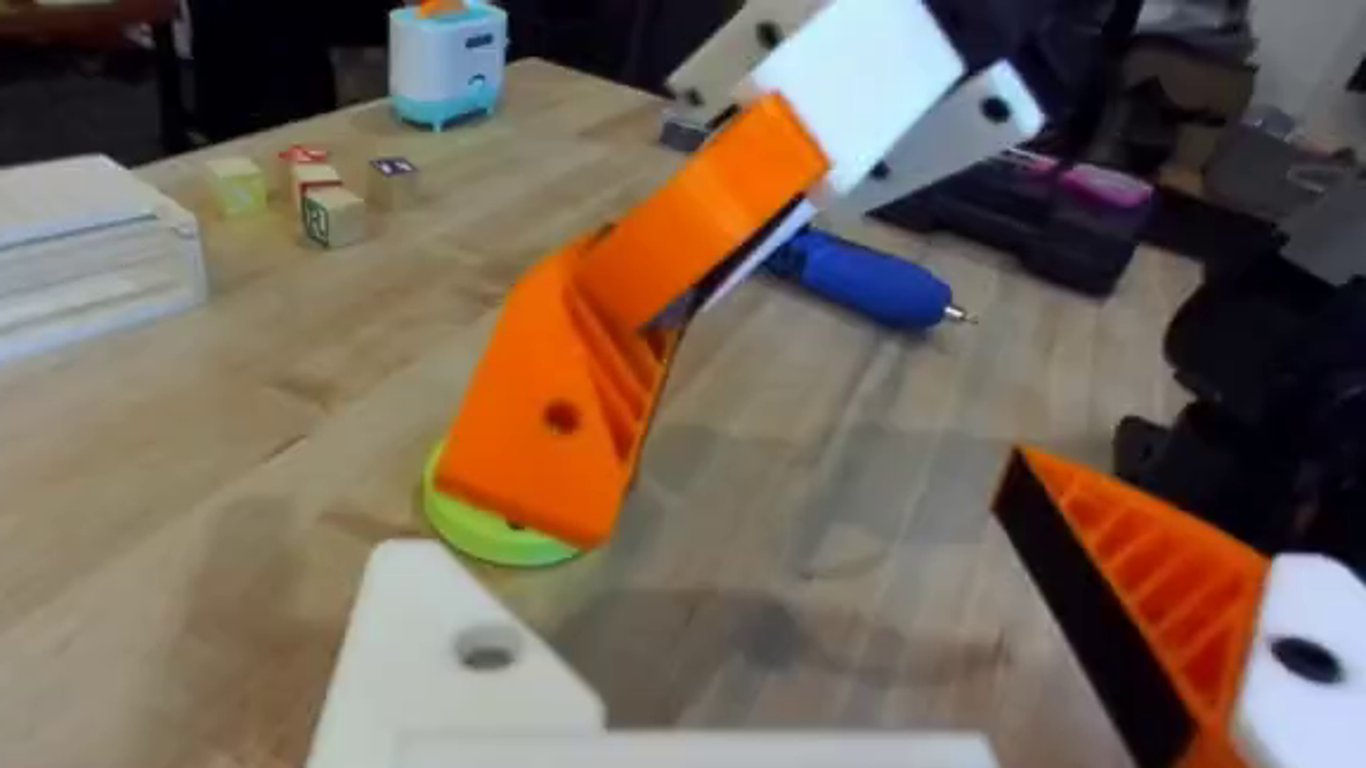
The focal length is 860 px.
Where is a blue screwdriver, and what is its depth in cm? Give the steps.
Location: (849, 272)
Edge pixels: (860, 314), (886, 255)
Apparent size = sqrt((886 - 860)^2 + (314 - 255)^2) = 64 px
Actual size ≈ 4.3 cm
Depth = focal length * actual size / apparent size = 860 * 4.3 / 64 = 57.8 cm
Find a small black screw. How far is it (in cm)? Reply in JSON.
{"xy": [1305, 658], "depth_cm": 13.6}
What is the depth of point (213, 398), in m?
0.444
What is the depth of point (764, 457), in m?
0.471
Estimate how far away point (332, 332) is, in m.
0.508
